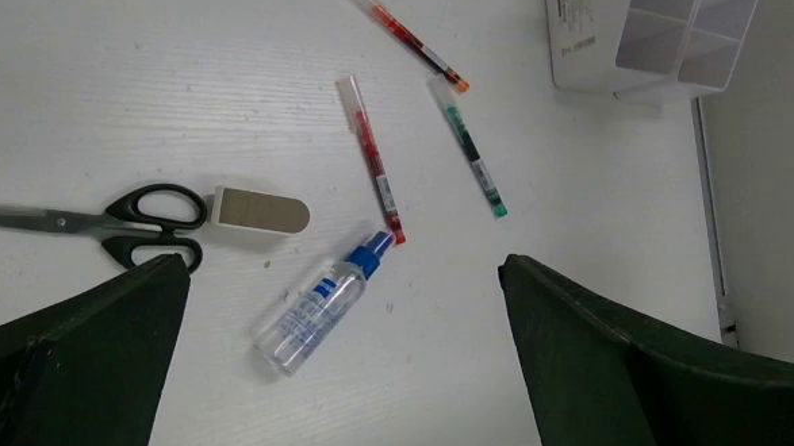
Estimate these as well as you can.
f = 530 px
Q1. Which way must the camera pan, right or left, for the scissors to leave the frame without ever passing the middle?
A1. right

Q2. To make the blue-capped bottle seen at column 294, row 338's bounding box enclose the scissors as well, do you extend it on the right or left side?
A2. left

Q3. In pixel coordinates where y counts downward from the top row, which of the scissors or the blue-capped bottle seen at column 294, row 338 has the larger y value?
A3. the blue-capped bottle

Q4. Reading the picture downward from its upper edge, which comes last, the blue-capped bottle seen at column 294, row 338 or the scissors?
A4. the blue-capped bottle

